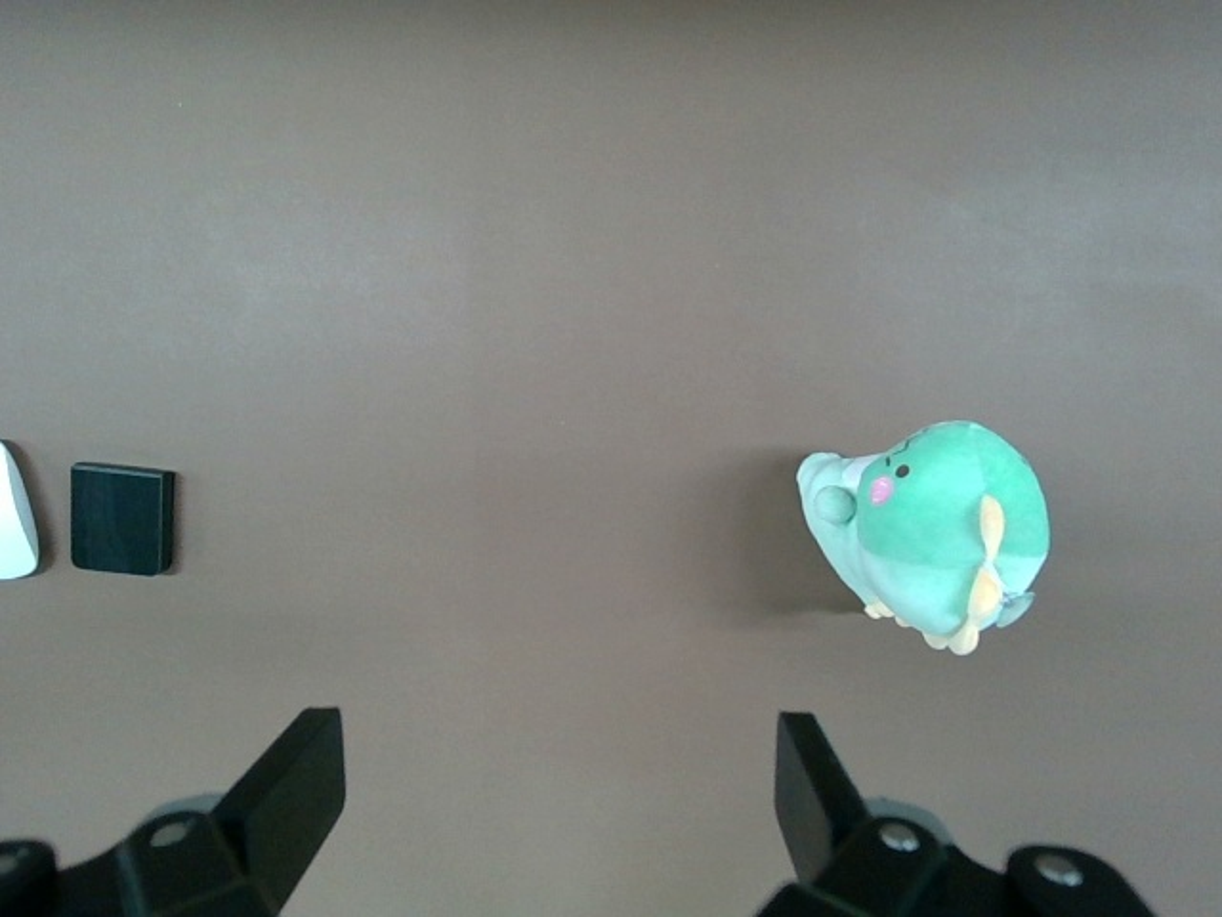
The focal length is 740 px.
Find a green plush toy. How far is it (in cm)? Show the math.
Pixel: (930, 526)
Opposite edges: (908, 437), (959, 655)
Size in the image = √((959 - 908)² + (655 - 437)²) = 224 px
Actual size ≈ 12.8 cm
Distance from the camera = focal length · actual size / size in the image = 740 · 12.8 / 224 = 42.3 cm
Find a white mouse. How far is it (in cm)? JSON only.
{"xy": [20, 535], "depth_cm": 57.3}
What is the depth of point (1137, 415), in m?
0.563
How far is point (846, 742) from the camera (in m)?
0.600
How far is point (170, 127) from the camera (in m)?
0.549
